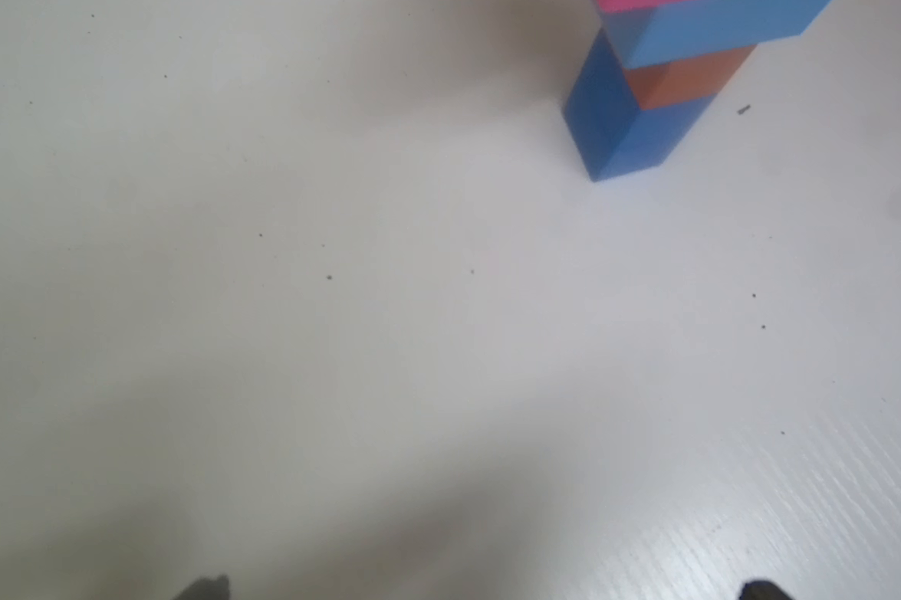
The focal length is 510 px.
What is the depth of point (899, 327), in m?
0.192
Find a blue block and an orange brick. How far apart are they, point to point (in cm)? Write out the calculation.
Blue block: at (627, 137), depth ≈ 16.8 cm
Orange brick: at (683, 80), depth ≈ 15.0 cm
Offset across the image ≈ 1.5 cm
Depth offset = 16.8 - 15.0 = 1.8 cm
Total distance = √(offset across the image² + depth offset²) = √(1.5² + 1.8²) = 2.3 cm
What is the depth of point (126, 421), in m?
0.138
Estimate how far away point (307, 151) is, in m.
0.170
